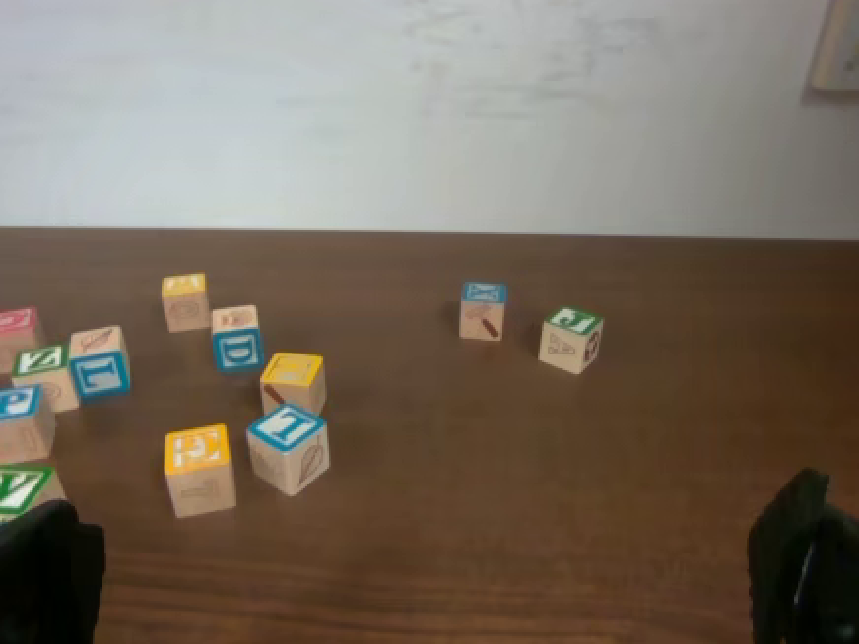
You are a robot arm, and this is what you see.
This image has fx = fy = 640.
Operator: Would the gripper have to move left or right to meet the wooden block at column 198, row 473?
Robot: left
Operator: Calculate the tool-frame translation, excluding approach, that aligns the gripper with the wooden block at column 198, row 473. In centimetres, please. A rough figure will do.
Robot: left by 10 centimetres; down by 13 centimetres
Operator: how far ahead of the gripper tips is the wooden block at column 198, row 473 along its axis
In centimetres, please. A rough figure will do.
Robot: about 17 centimetres
